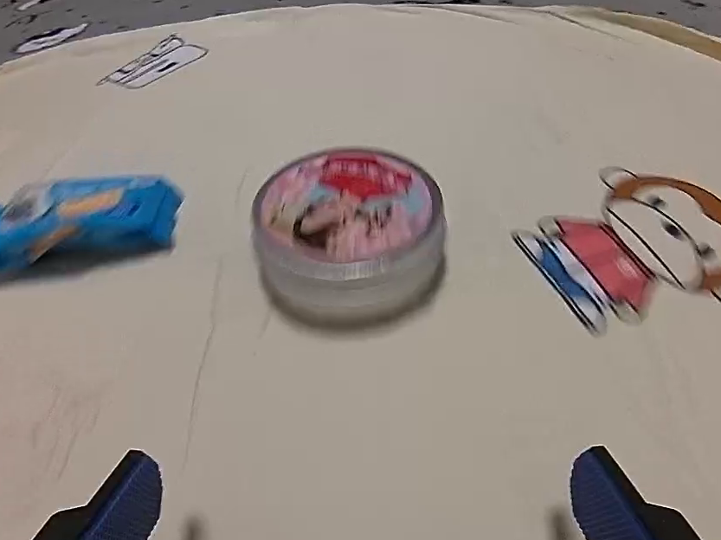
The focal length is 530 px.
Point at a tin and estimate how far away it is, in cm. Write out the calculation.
Pixel: (348, 233)
Edge pixels: (253, 240), (445, 232)
Size in the image = √((445 - 253)² + (240 - 232)²) = 192 px
Physical size ≈ 6.4 cm
Distance from the camera = focal length · physical size / size in the image = 530 · 6.4 / 192 = 17.7 cm
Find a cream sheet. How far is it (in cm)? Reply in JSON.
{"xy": [363, 401], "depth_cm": 16.2}
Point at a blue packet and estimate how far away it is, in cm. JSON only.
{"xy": [74, 228], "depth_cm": 19.7}
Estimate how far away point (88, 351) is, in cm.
17.8
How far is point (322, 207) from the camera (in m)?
0.180
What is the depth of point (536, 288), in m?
0.190
